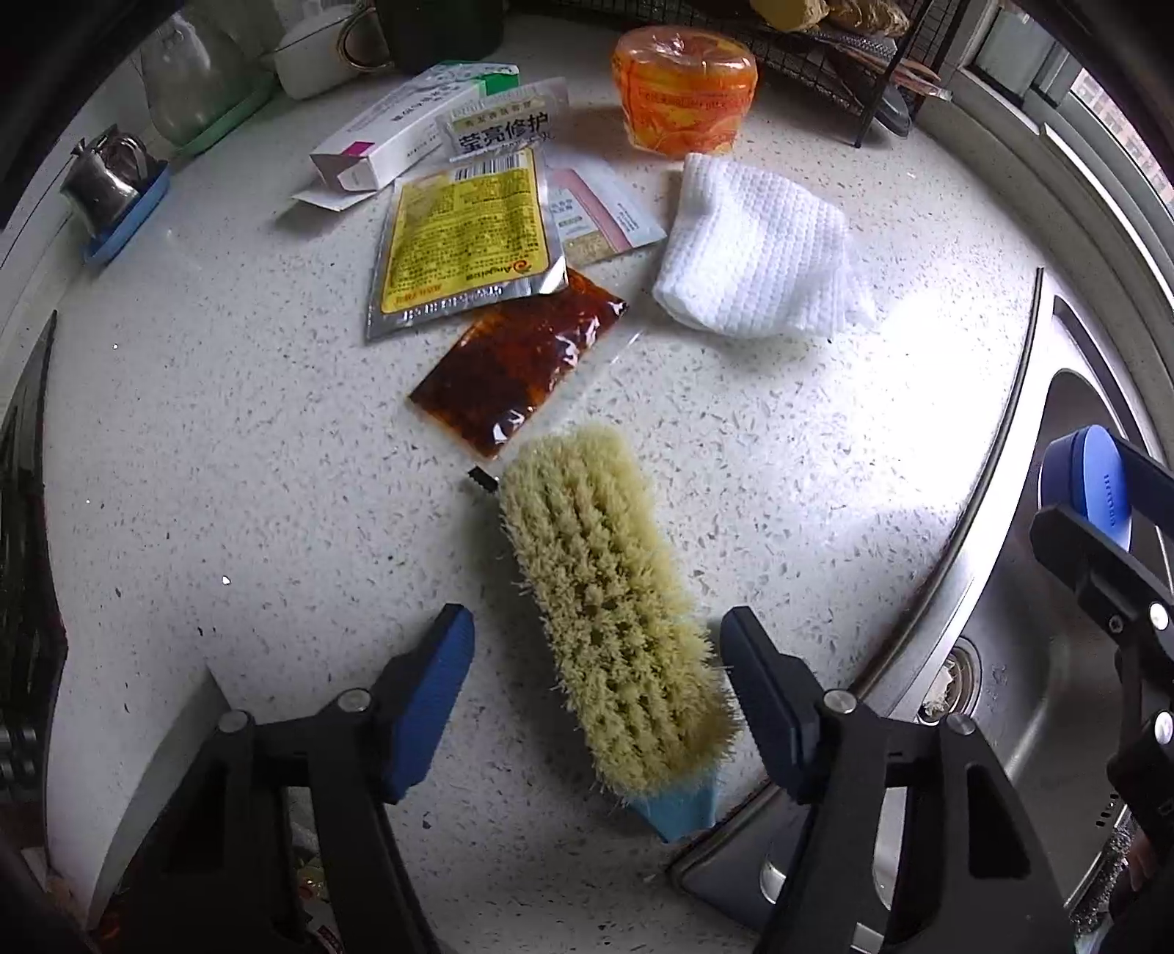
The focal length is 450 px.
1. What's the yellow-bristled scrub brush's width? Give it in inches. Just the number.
1.3
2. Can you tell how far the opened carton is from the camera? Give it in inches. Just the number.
5.6
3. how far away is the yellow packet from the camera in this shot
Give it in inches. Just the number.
5.6
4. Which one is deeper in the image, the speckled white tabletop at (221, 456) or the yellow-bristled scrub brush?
speckled white tabletop
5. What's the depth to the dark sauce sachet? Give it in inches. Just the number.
5.3
